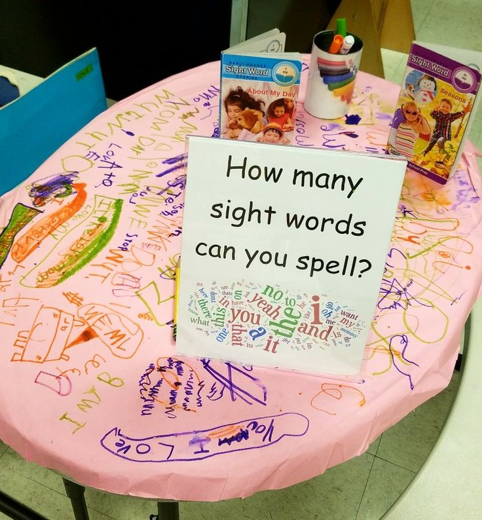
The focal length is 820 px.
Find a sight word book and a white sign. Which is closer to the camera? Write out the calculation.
Sight word book: at (259, 90), depth ≈ 108.5 cm
White sign: at (282, 253), depth ≈ 85.6 cm
Comparison: 85.6 < 108.5
Closer: white sign
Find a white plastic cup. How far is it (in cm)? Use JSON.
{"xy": [331, 77], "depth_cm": 117.9}
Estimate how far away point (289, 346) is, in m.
0.892
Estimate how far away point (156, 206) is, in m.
1.064
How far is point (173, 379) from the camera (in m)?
0.883
